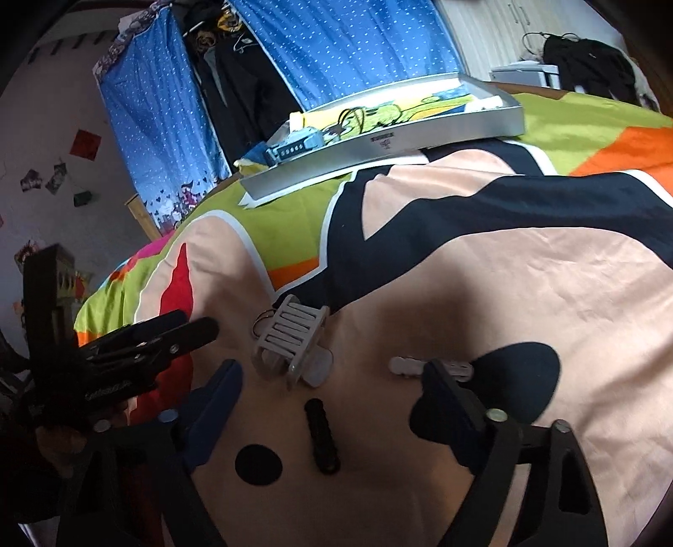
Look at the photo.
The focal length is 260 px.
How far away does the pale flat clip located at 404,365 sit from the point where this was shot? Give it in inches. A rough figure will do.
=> Around 6 in.
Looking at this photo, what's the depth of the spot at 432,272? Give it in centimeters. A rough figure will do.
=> Around 18 cm.
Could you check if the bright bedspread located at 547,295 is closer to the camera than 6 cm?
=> No.
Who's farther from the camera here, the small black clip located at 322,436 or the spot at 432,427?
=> The small black clip located at 322,436.
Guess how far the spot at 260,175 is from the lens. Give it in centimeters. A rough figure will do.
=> Around 27 cm.
